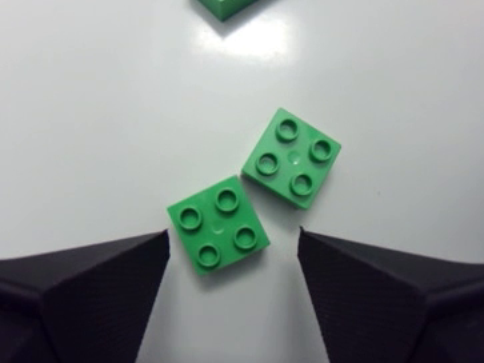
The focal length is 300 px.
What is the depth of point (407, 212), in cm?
13.5
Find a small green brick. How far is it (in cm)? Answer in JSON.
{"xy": [294, 155], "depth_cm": 12.0}
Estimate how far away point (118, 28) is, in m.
0.151
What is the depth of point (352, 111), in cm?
14.3
